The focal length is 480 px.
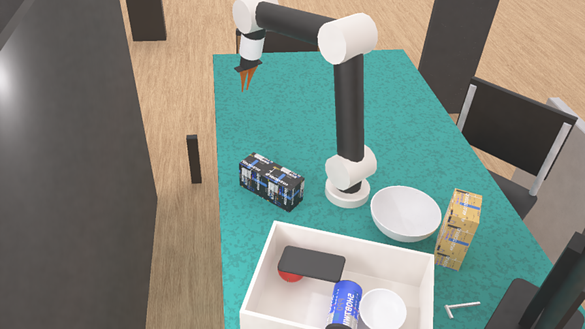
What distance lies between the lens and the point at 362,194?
1.357 meters

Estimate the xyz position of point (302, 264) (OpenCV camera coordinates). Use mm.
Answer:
(23, 231, 1097)

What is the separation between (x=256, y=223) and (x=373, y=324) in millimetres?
418

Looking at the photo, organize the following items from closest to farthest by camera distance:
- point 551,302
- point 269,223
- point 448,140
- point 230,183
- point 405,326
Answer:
point 551,302 < point 405,326 < point 269,223 < point 230,183 < point 448,140

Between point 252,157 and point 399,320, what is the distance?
23.71 inches

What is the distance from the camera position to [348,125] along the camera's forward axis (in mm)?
1232

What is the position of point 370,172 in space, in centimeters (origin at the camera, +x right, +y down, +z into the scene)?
(21.8, 2.3, 132.8)

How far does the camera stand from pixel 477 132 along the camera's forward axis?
80.71 inches

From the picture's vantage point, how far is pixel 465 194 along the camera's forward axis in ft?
3.809

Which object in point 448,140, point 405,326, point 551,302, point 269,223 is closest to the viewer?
point 551,302

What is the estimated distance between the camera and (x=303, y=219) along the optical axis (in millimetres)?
1318

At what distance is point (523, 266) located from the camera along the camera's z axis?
1227 millimetres

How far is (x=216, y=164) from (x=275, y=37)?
87.7 centimetres

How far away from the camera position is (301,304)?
1108mm

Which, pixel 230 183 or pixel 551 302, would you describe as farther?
pixel 230 183

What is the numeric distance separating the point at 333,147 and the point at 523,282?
68.2 cm

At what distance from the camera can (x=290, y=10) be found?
4.168ft

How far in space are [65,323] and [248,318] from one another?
411 mm

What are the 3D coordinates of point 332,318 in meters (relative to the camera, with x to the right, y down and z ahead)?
(0.086, 0.329, 1.019)

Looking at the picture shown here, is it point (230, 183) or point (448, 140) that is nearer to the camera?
point (230, 183)

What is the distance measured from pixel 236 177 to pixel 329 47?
0.509 metres

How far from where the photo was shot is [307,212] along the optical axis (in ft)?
4.397
